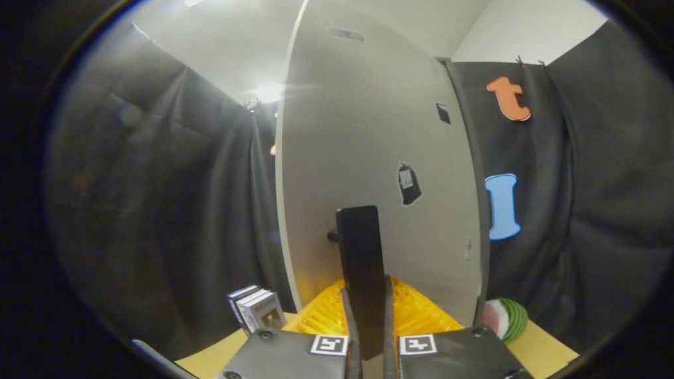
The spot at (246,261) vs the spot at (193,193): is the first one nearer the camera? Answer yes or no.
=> no
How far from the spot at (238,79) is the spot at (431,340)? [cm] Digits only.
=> 253.6
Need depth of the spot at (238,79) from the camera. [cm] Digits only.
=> 185.3
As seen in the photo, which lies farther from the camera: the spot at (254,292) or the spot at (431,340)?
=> spot at (254,292)
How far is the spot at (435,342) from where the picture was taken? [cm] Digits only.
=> 5.5
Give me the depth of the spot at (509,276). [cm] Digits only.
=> 63.9
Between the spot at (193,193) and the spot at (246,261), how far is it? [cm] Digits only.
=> 45.6
